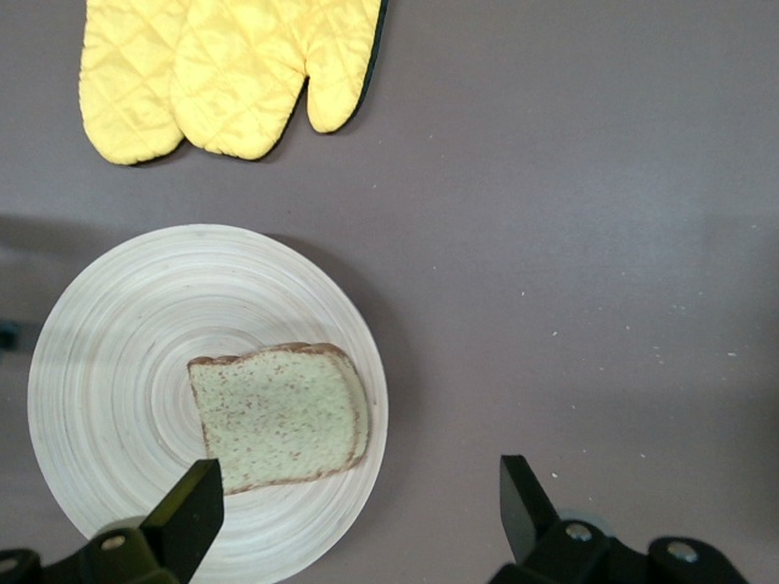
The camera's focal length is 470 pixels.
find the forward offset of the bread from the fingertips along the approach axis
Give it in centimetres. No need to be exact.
Roughly 20 cm.
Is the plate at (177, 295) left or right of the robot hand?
Left, as far as I can tell.
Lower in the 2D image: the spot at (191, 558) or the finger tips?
In the 2D image, the spot at (191, 558) appears lower than the finger tips.
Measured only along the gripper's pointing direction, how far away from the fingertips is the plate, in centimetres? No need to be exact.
23 cm along the approach axis.
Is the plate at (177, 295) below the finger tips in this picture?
No.
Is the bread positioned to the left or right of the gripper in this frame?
Hmm, left.
